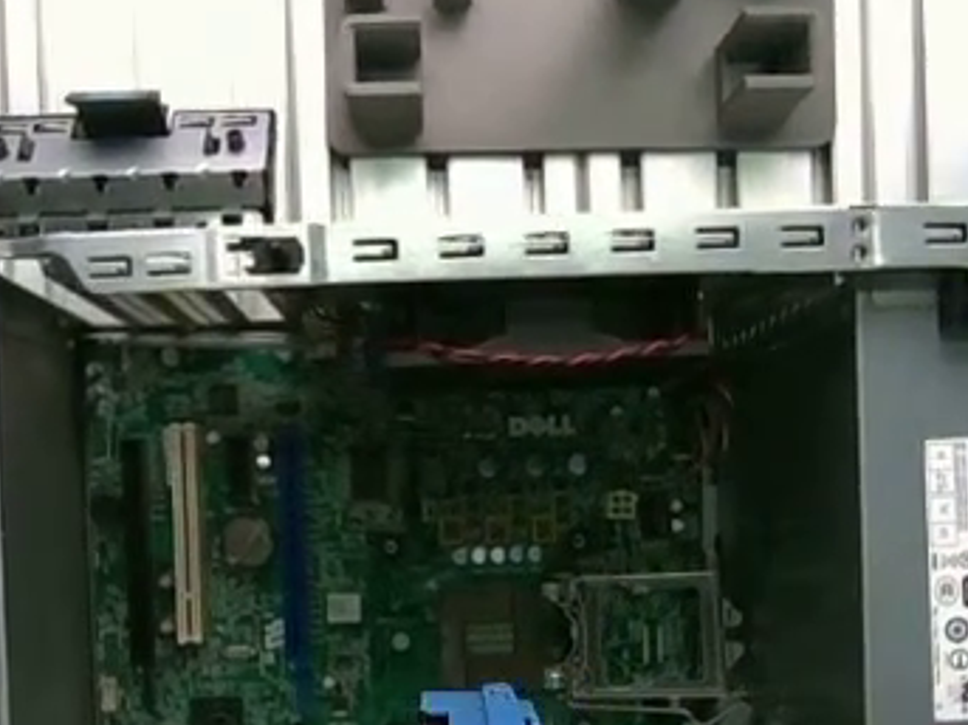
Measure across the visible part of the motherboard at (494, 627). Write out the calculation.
Real span ≈ 24.6 cm
Opposite edges: (97, 644), (726, 618)
Apparent span = √((726 − 97)² + (644 − 618)²) = 630 px
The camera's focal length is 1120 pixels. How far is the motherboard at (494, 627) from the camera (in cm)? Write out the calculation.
Depth = focal length × real span ÷ apparent span = 1120 × 24.6 ÷ 630 = 43.7 cm
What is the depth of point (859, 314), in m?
0.303
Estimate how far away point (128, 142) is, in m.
0.329
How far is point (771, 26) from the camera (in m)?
0.418
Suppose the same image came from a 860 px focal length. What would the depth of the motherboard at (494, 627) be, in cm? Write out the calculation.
Depth = focal length × real span ÷ apparent span = 860 × 24.6 ÷ 630 = 33.6 cm
